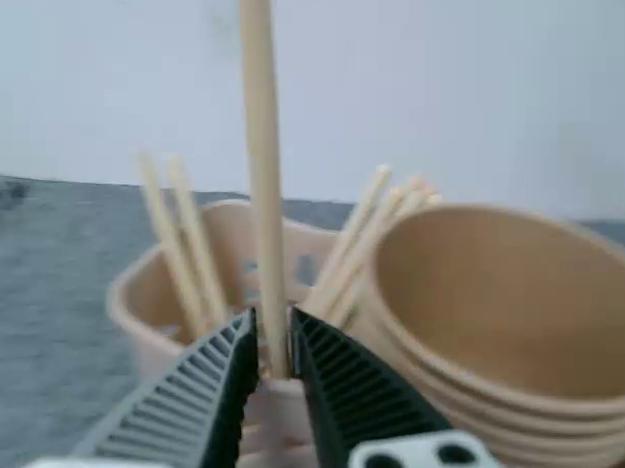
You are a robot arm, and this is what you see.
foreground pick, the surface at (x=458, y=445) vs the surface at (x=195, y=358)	The surface at (x=458, y=445).
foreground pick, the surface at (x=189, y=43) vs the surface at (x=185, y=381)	The surface at (x=185, y=381).
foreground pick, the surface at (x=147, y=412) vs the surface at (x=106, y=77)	The surface at (x=147, y=412).
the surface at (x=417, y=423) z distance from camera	3.4in.
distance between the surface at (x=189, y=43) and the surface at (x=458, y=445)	19.9in.
